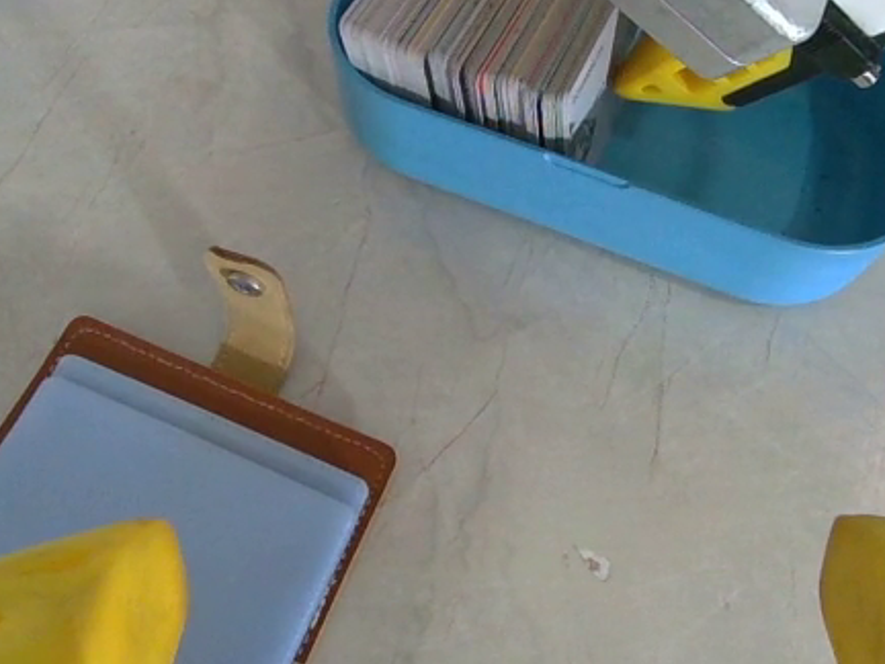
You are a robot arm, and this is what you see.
(1) hmm, the blue tray at (767, 201)... left of my hand or right?
Solution: Right, judging by the image.
(2) The blue tray at (767, 201) is how far from the camera?
Solution: Depth: 272 mm.
